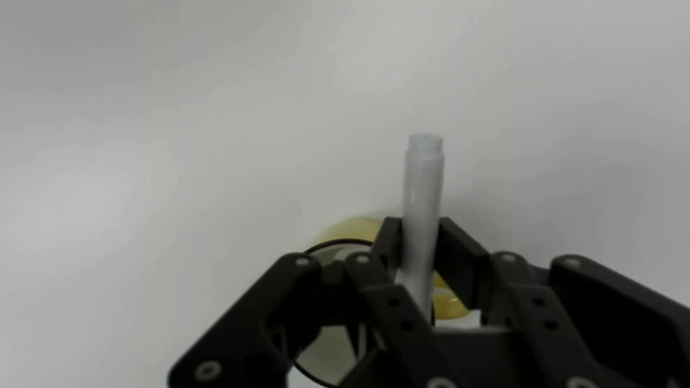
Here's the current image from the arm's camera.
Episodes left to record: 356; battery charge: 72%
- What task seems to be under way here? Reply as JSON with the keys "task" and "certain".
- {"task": "picking up or placing a slim, pale cylindrical object, perhaps into or out of the round, dark-rimmed object below", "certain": false}
- delta depth the surface at (277, 36) vs the point at (423, 186)?
- 144 mm
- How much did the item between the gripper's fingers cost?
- The photo can't show what it cost, so I can't tell.
- Which is the closer of the two, the surface at (116, 330) or the surface at (542, 357)?
- the surface at (542, 357)
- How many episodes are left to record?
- There are 356 episodes left to record.
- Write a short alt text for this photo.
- A black robotic gripper holds a pale, slim cylinder above a round, dark-rimmed object and something yellow on a white surface.
